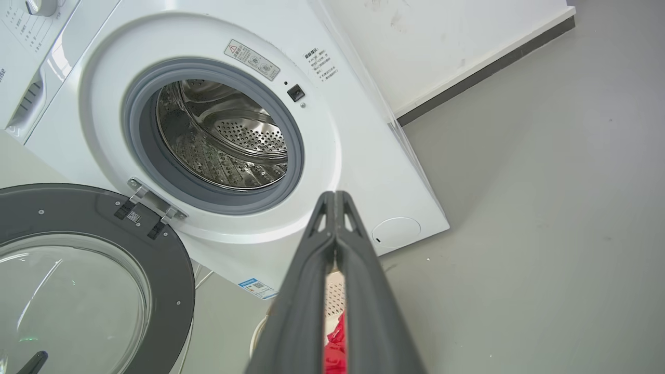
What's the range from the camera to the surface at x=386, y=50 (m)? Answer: 0.905 m
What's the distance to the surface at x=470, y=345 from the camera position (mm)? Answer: 465 mm
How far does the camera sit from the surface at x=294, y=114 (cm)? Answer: 45.4 cm
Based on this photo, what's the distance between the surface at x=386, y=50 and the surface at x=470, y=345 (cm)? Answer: 89.5 cm
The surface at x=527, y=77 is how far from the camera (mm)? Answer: 827 mm
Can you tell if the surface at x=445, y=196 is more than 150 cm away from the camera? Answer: No
